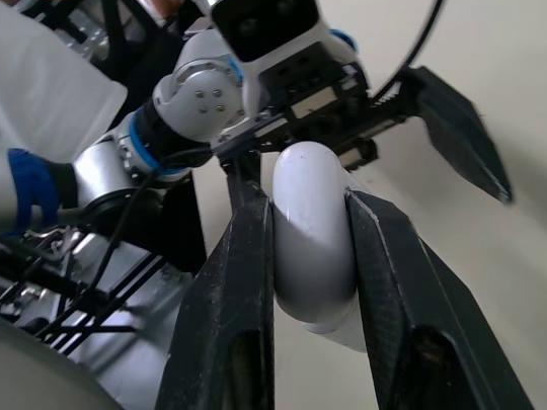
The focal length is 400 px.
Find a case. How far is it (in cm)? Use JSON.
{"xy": [308, 228], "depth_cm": 8.3}
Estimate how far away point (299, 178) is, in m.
0.092
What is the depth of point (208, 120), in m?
0.281
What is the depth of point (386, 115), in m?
0.183
